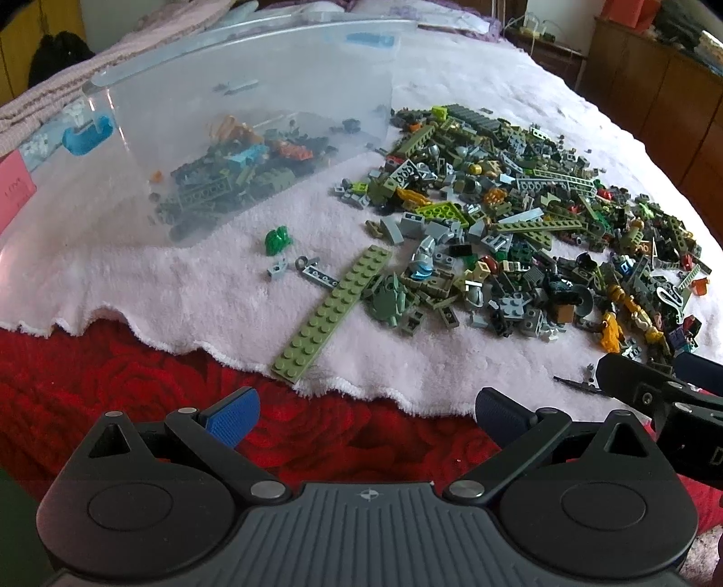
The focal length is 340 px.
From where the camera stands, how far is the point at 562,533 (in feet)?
0.137

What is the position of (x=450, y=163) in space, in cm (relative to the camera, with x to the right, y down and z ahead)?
(7.9, -14.4, 30.4)

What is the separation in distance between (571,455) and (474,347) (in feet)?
0.376

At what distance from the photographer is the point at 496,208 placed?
253 millimetres

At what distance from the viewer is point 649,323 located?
0.637 feet

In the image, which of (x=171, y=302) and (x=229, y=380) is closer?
(x=229, y=380)

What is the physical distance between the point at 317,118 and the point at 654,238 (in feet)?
1.175

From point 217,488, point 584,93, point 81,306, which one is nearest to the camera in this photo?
point 217,488

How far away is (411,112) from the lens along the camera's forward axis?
36.0 centimetres

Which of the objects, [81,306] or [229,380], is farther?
[81,306]

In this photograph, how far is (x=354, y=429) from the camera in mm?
163

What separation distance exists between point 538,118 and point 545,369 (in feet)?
1.543

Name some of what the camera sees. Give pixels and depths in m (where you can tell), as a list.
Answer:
- pink card [14,193]
- red rose-patterned bedspread [135,384]: 0.166 m
- clear plastic bin [253,135]
- long olive plate [334,311]: 0.198 m
- pink towel [180,289]: 0.207 m

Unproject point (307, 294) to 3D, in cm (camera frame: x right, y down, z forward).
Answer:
(-4.0, -1.0, 21.3)

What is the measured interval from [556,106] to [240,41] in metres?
0.637

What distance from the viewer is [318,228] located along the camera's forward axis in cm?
24.8

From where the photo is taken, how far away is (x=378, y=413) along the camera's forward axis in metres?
0.168

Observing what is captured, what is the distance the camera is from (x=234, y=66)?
0.511 feet
